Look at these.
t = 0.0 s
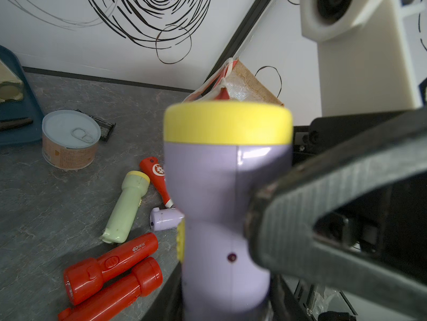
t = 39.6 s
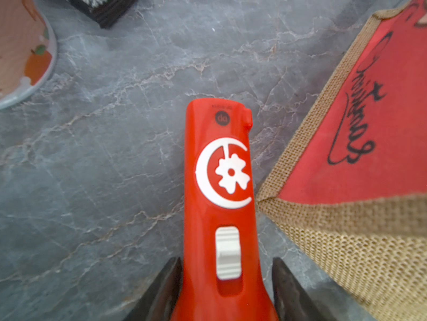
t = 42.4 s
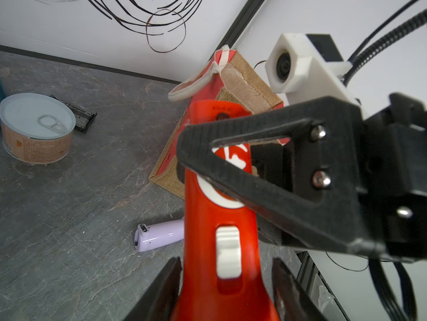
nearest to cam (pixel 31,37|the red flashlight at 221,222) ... the red flashlight at 221,222
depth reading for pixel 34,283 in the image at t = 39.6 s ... 8.7 cm
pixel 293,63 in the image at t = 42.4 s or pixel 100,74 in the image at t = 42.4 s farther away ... pixel 100,74 in the image at t = 42.4 s
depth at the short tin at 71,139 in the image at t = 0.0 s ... 30.4 cm
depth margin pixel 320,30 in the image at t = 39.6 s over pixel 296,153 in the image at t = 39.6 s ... 4.3 cm
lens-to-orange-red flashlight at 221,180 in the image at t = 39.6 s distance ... 8.2 cm
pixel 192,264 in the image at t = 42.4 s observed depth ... 7.7 cm
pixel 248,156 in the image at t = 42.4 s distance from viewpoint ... 9.3 cm
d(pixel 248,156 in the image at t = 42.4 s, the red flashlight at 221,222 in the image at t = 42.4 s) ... 3.4 cm
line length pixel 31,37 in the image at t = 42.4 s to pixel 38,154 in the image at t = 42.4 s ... 27.4 cm
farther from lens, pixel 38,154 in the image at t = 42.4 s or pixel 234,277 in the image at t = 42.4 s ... pixel 38,154 in the image at t = 42.4 s
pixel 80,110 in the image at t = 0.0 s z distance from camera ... 40.9 cm
